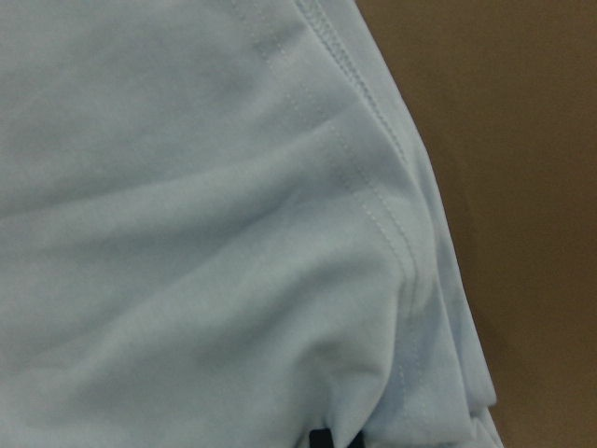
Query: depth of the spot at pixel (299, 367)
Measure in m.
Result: 0.152 metres
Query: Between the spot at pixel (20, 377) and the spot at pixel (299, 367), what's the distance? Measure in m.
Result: 0.101 metres
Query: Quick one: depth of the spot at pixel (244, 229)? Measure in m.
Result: 0.158 metres
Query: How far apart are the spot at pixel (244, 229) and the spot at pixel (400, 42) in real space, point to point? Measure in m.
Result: 0.089 metres
